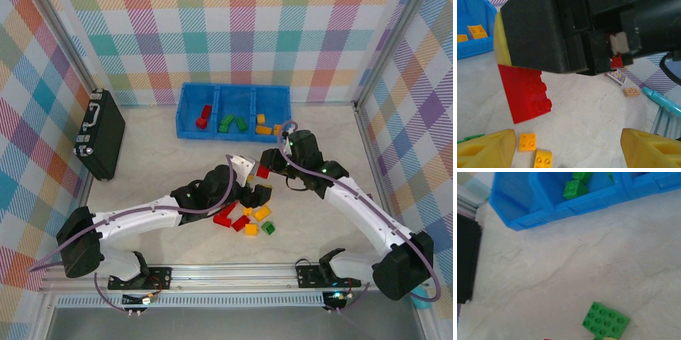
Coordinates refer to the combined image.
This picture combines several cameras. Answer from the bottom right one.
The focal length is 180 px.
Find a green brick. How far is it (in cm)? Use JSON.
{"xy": [604, 322], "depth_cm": 28.7}
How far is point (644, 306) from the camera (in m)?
0.274
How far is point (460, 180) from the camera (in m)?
0.635
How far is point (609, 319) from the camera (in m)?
0.285
